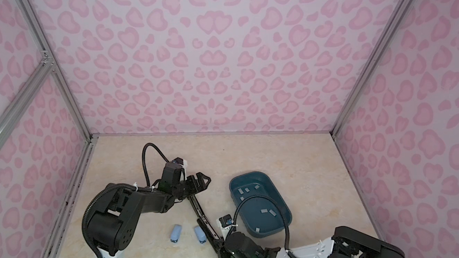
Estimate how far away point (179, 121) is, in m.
1.213
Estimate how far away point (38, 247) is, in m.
0.927
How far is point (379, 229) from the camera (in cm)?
96.8
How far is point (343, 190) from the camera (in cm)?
103.3
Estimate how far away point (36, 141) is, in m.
0.908
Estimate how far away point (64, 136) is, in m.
1.096
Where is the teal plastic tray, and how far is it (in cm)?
(259, 215), 96.0 cm
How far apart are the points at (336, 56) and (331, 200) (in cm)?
55.1
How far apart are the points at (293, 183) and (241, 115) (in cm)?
37.7
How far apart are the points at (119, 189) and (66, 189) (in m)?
0.631
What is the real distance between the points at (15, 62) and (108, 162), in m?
0.494
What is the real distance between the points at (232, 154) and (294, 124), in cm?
34.2
